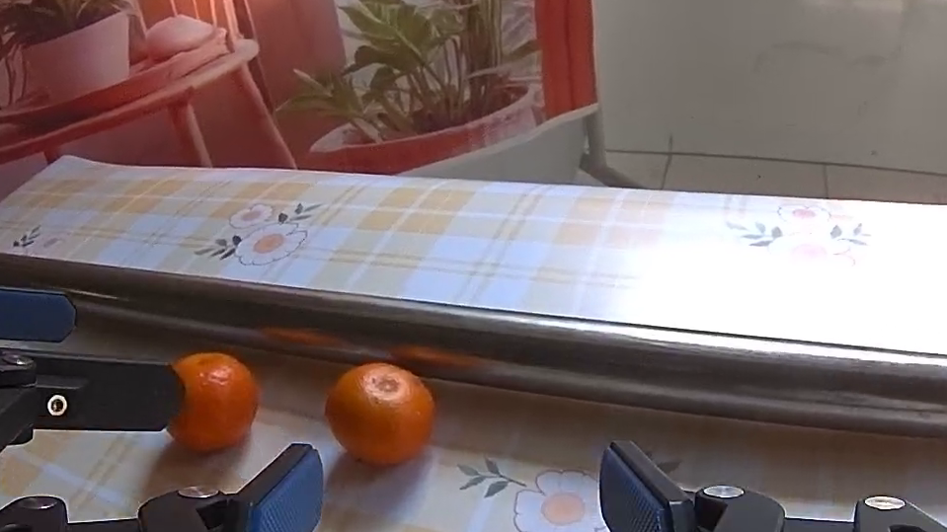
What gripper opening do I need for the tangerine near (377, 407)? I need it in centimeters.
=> About 3.5cm.
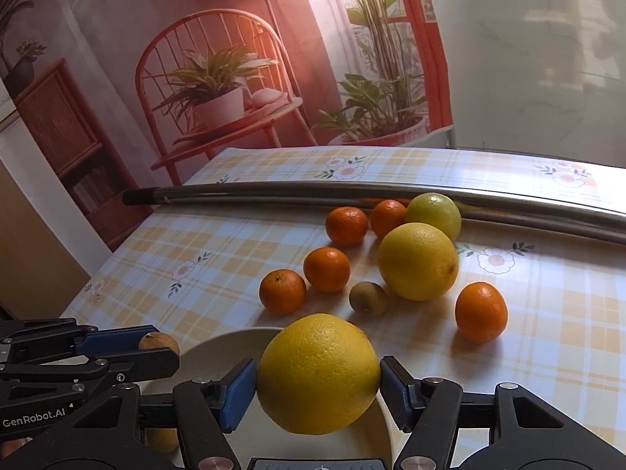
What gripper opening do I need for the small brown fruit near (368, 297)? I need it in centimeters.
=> About 2.9cm.
